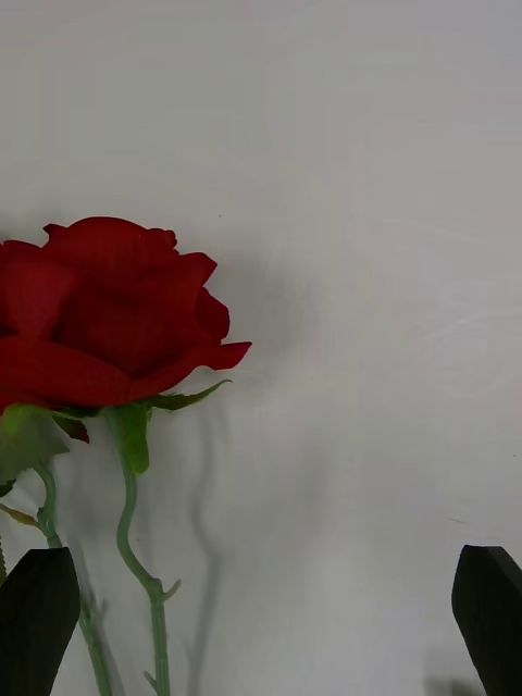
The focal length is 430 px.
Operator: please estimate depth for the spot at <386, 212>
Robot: The camera is 173 millimetres from the spot at <386, 212>.
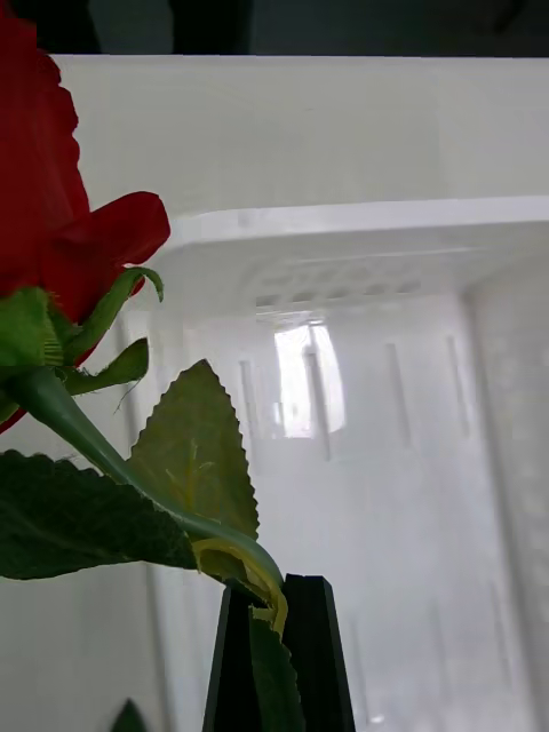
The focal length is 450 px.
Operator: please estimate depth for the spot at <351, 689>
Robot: The camera is 294 millimetres from the spot at <351, 689>.
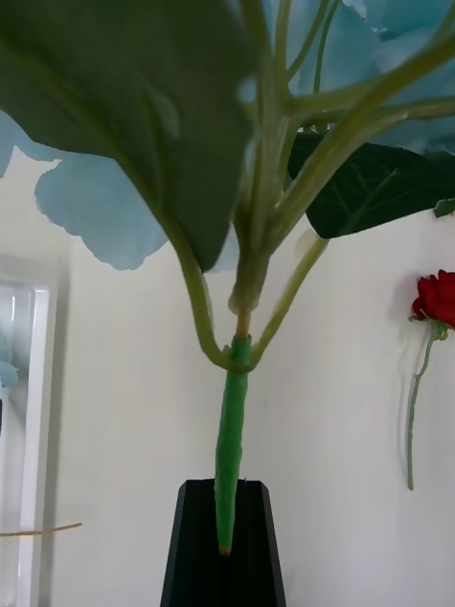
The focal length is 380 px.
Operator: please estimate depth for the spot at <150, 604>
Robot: The camera is 425 millimetres from the spot at <150, 604>.
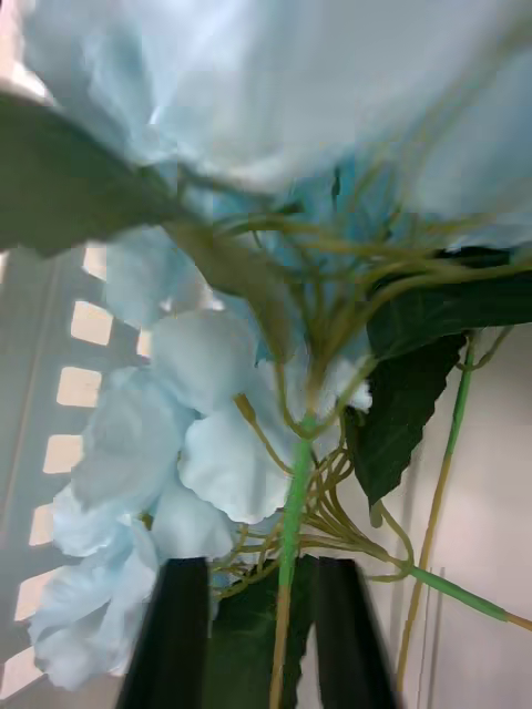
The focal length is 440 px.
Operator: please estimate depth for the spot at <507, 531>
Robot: The camera is 176 millimetres from the spot at <507, 531>.
